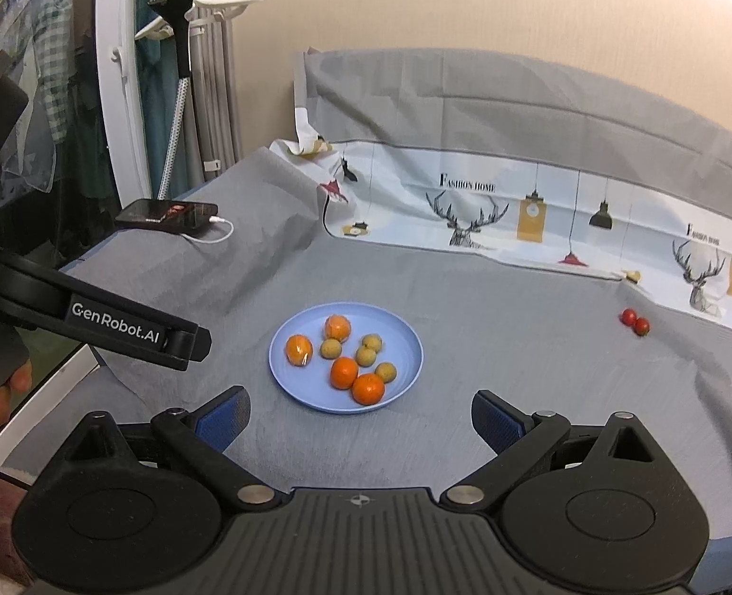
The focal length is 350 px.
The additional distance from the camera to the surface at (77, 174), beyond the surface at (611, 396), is 24 inches.
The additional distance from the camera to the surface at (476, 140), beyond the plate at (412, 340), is 9 inches.
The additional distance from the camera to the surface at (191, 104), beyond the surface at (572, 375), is 14 inches.
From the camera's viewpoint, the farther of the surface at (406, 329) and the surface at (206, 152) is the surface at (206, 152).
